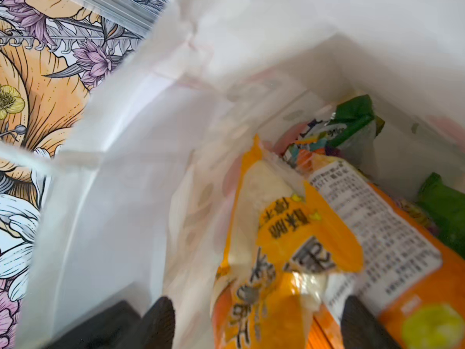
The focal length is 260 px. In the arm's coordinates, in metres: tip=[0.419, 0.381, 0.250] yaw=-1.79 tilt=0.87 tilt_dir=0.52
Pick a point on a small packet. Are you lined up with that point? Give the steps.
Small packet: at (291, 241)
Going straight down, the gripper lands at: (255, 311)
Offset right in the image ≈ 0.015 m
Offset up in the image ≈ 0.024 m
Image right, in the arm's axes = (cos(yaw), sin(yaw)) = (cos(-1.79), sin(-1.79)) = (-0.217, -0.976)
Image up, in the arm's axes = (-sin(yaw), cos(yaw)) = (0.976, -0.217)
Move = offset right × image right + offset up × image up = 0.015 × (-0.217, -0.976) + 0.024 × (0.976, -0.217) = (0.020, -0.020) m
Target = tip + move = (0.419, 0.381) + (0.020, -0.020) = (0.439, 0.361) m
Length of the move = √(0.020² + (-0.020)²) = 0.028 m
Lined up (within 0.02 m)? 0.028 ≥ 0.02, so no
